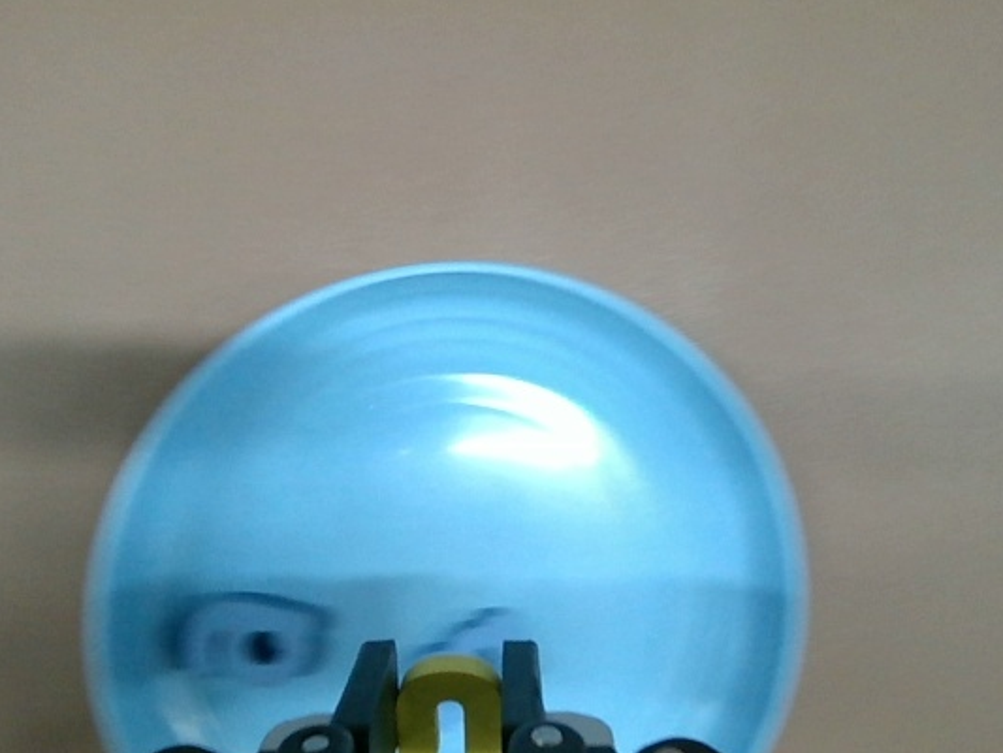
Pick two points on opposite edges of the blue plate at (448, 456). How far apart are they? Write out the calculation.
Actual span ≈ 18.8 cm
Edge pixels: (104, 514), (797, 517)
Apparent span = √((797 − 104)² + (517 − 514)²) = 693 px
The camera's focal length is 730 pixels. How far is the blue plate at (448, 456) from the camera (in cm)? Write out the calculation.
Distance from the camera = focal length × actual span / apparent span = 730 × 18.8 / 693 = 19.8 cm
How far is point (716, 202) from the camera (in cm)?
22.9
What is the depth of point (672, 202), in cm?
22.7
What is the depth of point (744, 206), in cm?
23.1
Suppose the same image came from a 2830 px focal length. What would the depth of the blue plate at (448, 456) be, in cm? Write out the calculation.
Distance from the camera = focal length × actual span / apparent span = 2830 × 18.8 / 693 = 76.8 cm
